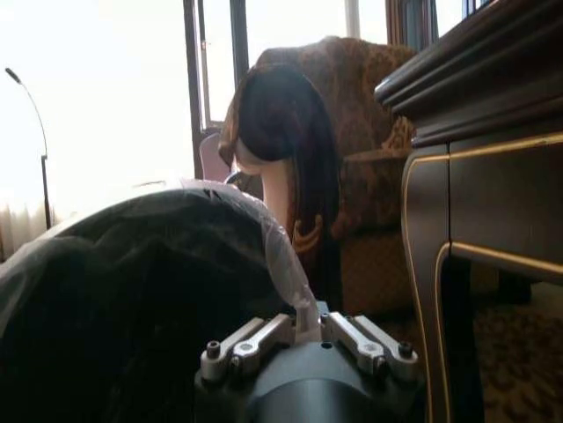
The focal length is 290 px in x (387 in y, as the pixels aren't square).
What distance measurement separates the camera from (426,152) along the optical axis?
0.439 meters

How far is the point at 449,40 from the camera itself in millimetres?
329

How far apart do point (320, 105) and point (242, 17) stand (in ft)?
9.755

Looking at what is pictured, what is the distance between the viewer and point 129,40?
3119 mm

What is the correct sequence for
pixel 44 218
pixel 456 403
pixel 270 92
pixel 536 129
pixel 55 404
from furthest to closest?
1. pixel 44 218
2. pixel 270 92
3. pixel 456 403
4. pixel 536 129
5. pixel 55 404

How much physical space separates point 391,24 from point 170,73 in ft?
8.568

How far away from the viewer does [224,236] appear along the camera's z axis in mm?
238

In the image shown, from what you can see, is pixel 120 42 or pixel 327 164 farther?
pixel 120 42

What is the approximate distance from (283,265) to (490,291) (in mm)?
1120

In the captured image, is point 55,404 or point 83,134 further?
point 83,134

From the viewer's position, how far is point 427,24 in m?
2.954

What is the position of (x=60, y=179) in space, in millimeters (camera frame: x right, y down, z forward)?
(-2195, -281, 2834)

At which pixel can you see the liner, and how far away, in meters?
(287, 263), 0.219 meters

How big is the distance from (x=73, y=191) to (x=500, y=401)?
3.427 m

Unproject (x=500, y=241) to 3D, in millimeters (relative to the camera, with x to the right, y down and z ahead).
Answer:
(251, 21, 327)

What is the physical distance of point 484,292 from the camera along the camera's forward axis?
40.41 inches

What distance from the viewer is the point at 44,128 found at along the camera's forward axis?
2814 millimetres

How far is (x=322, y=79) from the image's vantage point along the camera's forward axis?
57.57 inches
